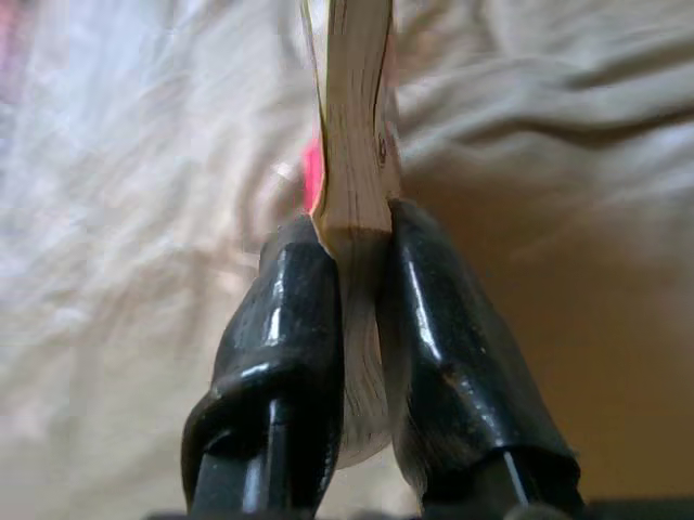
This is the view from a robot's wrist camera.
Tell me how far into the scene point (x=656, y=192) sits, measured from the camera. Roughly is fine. around 18 cm
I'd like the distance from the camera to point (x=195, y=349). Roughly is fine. around 29 cm
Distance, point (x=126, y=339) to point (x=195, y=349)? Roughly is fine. around 8 cm
